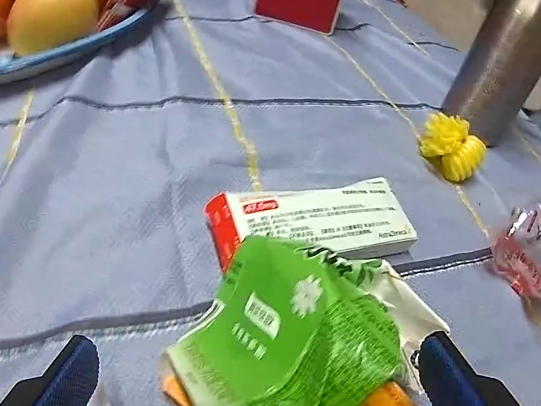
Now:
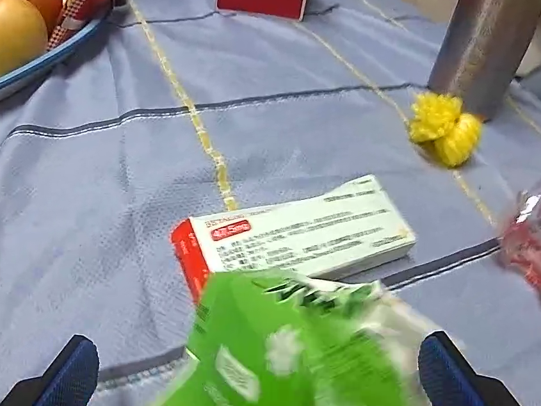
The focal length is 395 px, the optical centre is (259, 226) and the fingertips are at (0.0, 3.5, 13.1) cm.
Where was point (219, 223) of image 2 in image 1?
[250, 199]
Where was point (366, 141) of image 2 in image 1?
[381, 150]
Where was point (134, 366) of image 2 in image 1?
[163, 315]
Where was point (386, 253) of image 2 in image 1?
[391, 245]
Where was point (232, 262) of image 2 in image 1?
[260, 232]
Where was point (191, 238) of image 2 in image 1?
[224, 210]
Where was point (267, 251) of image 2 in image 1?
[290, 228]
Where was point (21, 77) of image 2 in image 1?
[71, 52]
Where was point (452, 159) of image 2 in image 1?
[456, 175]
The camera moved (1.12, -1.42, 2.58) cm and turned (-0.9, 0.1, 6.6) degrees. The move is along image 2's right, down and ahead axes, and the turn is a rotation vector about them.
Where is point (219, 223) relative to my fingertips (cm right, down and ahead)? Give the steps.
Same point in image 1: (250, 199)
Lens distortion: small
With the camera's turn undone = (250, 199) rotated by (0.9, -0.1, -6.6) degrees = (246, 194)
Parallax in y = 194 - 223 = -29 px
Pixels from centre = 194 - 226 = -32 px
Depth = (focal length × move down - pixels from centre × move ahead) / parallax = (395 × (-1.42) - (-32) × 2.58) / (-29) = (-560.9 - (-82.56)) / (-29) = -478.34 / (-29) = 16.5 cm
Right of the camera = (x - centre x) × depth / focal length = (219 - 259) × 16.5 / 395 = -1.7 cm
Down from the camera = (y - centre y) × depth / focal length = (223 - 226) × 16.5 / 395 = -0.1 cm
Offset = (right, down, depth) - fingertips = (-1.7, -0.1, 16.5) - (0.0, 3.5, 13.1) = (-1.7, -3.6, 3.4) cm
Is that point where the fingertips would close? no
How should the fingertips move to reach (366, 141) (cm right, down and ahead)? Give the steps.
Same point in image 1: (381, 150)
Lens distortion: too large to triangulate
Depth by eye ≈ 25.7 cm
Right of the camera ≈ 7.3 cm
Down from the camera ≈ -5.8 cm
Offset = (right, down, depth) - fingertips = (7.3, -5.8, 25.7) - (0.0, 3.5, 13.1) = (7.3, -9.3, 12.6) cm
Is that point where the fingertips would close? no
